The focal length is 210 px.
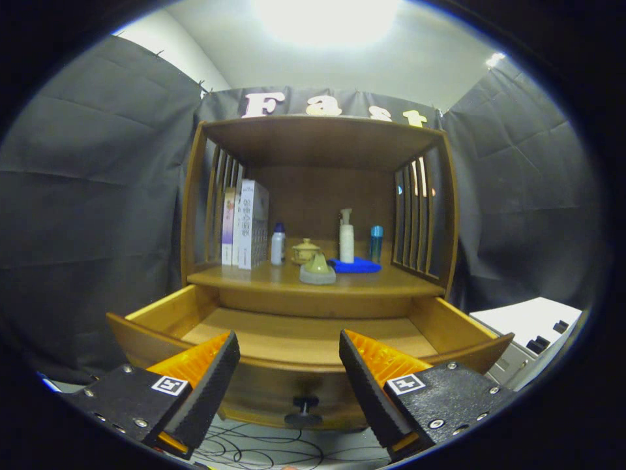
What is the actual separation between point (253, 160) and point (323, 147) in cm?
24.6

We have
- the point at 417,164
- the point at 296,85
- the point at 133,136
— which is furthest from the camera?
the point at 296,85

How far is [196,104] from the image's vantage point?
104.5 cm

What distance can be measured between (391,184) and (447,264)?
0.432 m

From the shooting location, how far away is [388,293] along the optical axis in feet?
1.182

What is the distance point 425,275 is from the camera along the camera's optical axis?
454mm

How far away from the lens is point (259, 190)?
0.555 metres

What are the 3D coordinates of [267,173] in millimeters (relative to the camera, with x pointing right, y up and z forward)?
(-155, 252, 716)

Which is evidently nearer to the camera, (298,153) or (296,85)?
(298,153)

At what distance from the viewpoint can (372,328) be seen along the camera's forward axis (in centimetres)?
42.7

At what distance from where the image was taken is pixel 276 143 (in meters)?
0.500

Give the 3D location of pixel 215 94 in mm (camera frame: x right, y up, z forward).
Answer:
(-663, 1205, 1109)

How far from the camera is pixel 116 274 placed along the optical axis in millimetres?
596

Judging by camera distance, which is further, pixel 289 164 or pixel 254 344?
pixel 289 164

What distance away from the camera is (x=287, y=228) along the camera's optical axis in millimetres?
714

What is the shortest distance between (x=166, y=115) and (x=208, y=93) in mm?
493

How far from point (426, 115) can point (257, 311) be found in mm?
1835
